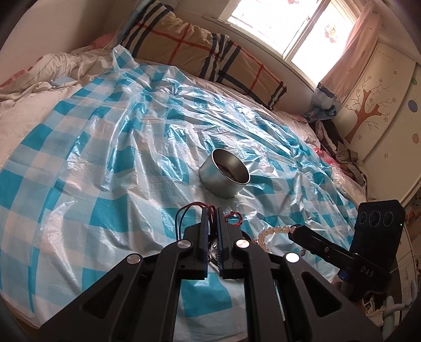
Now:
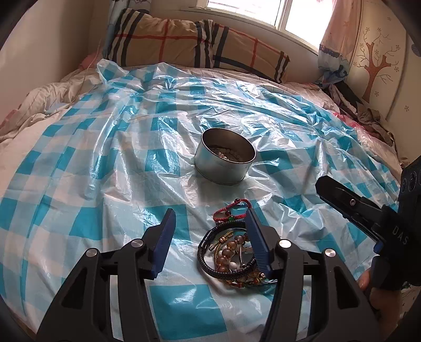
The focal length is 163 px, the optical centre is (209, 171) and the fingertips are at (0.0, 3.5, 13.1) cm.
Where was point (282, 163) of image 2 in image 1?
[266, 188]
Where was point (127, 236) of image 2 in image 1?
[154, 232]
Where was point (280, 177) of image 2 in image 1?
[263, 199]
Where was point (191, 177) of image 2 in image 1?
[197, 187]
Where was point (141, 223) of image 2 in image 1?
[161, 221]
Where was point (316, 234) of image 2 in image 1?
[287, 246]
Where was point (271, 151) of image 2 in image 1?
[259, 177]
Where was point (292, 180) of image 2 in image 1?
[272, 203]
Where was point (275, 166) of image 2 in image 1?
[261, 190]
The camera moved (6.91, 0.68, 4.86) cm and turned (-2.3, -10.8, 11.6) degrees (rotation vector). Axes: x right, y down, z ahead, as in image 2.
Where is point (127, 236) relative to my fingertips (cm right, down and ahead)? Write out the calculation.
In image 1: (154, 232)
Lens distortion: too large to triangulate
Estimated depth ≈ 14.1 cm
Right of the camera ≈ -8.3 cm
Down from the camera ≈ 6.7 cm
Offset = (right, down, depth) − fingertips = (-8.3, 6.7, 14.1) − (0.0, 3.5, 13.1) = (-8.3, 3.2, 1.0) cm
Would closing now pinch that exact spot? no
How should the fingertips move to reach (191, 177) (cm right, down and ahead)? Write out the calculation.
In image 1: (197, 187)
Lens distortion: small
Corrected for the turn = (197, 187) rotated by (2.3, 10.8, -11.6) degrees = (230, 179)
Shift in x = 230 − 191 = 39 px
Pixels from centre = 230 − 209 = 21 px
Depth = (focal length × move right − pixels from centre × move ahead) / shift = (163 × 6.91 − 21 × 4.86) / 39 = (1126.33 − 102.06) / 39 = 1024.27 / 39 = 26.3 cm
Right of the camera = (x − centre x) × depth / focal length = (191 − 209) × 26.3 / 163 = -2.9 cm
Down from the camera = (y − centre y) × depth / focal length = (177 − 171) × 26.3 / 163 = 1.0 cm
Offset = (right, down, depth) − fingertips = (-2.9, 1.0, 26.3) − (0.0, 3.5, 13.1) = (-2.9, -2.5, 13.2) cm
Would closing now pinch that exact spot? no
